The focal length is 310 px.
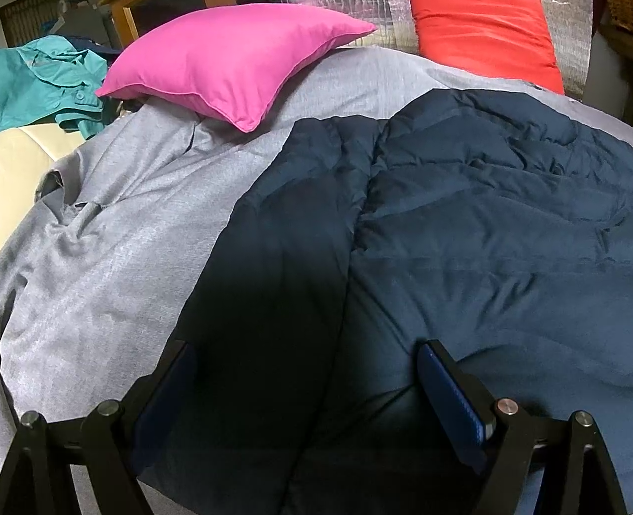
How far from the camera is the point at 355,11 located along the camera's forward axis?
687mm

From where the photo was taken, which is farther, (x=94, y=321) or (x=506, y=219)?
(x=94, y=321)

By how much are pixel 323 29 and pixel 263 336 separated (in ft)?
1.578

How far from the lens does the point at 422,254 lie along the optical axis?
0.441 ft

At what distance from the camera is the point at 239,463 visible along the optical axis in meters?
0.089

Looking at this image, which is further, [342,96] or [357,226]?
[342,96]

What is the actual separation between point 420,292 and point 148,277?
0.744 ft

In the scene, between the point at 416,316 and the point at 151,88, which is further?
the point at 151,88

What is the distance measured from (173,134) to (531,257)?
506mm

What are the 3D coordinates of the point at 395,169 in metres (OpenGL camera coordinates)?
(0.051, 0.057, -0.187)

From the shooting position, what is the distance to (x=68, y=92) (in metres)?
0.392

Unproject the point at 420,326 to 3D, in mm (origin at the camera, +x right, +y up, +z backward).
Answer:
(40, -26, -111)

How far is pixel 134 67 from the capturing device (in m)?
0.356

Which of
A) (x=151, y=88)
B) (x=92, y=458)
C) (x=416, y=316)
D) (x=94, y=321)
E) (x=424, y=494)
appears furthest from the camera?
(x=151, y=88)

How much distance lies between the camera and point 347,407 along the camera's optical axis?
0.099 metres

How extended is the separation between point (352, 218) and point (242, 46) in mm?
339

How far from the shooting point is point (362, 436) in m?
0.091

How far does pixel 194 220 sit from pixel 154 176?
0.169m

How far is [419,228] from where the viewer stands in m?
0.146

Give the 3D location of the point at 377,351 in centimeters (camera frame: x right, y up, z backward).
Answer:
(2.3, -3.5, -10.8)

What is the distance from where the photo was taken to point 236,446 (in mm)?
94

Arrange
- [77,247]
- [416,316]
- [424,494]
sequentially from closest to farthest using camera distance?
[424,494]
[416,316]
[77,247]

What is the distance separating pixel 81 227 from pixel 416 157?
42.9 cm
